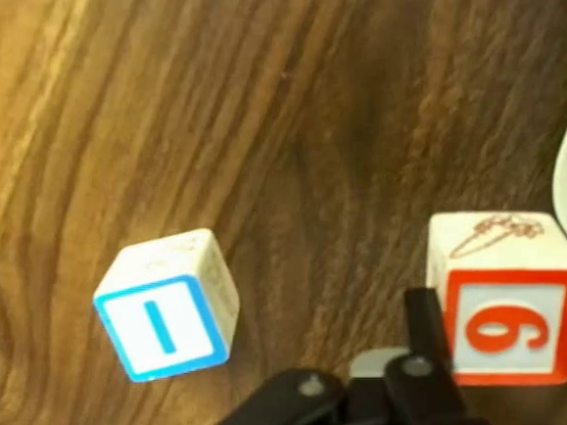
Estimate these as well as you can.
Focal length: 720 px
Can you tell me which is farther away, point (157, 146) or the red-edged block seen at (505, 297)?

Point (157, 146).

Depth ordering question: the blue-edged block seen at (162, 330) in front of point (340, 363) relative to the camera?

Yep.

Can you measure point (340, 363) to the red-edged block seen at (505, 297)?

0.100 m.

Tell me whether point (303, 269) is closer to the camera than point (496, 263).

Nope.

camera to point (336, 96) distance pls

0.207 m.

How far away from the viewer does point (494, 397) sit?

0.240 m.

